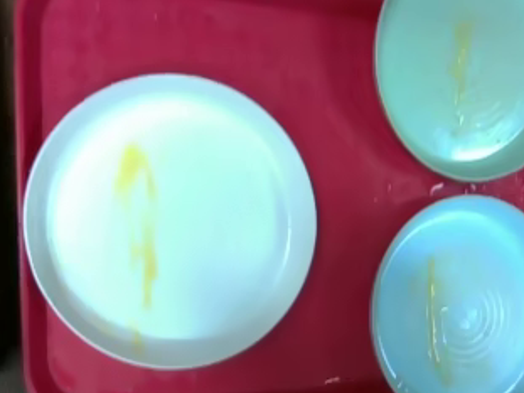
Q1. If this photo were printed on thin paper and viewed from the front, which side would the plate located at (169, 220) be on, left or right?
A1. left

Q2. Someone sees this photo reflected in a mirror. Which half, left or right, should they look at to find the part of the tray located at (128, 17)?
A2. right

